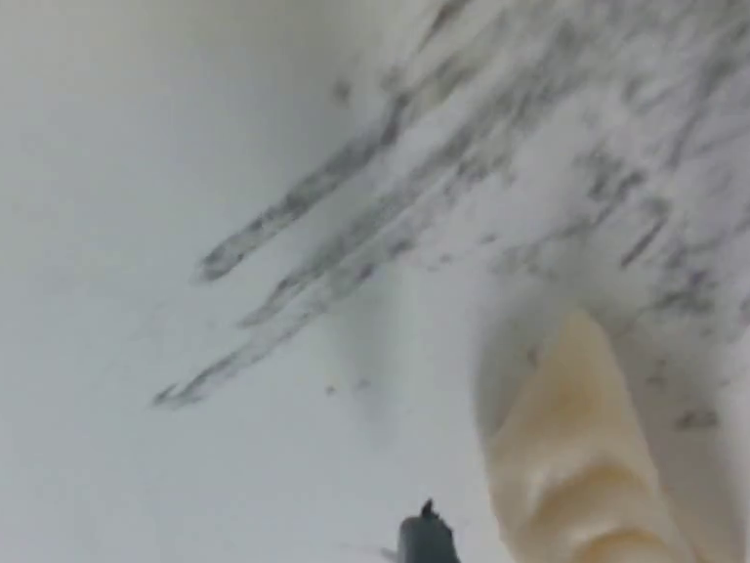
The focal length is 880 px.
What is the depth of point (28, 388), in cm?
14.6
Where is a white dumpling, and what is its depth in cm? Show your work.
Pixel: (595, 539)
Edge pixels: (513, 555), (658, 476)
Size in the image = √((658 − 513)² + (555 − 476)²) = 165 px
Actual size ≈ 2.6 cm
Depth = focal length × actual size / size in the image = 880 × 2.6 / 165 = 13.9 cm
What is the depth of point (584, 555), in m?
0.138
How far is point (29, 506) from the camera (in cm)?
15.1
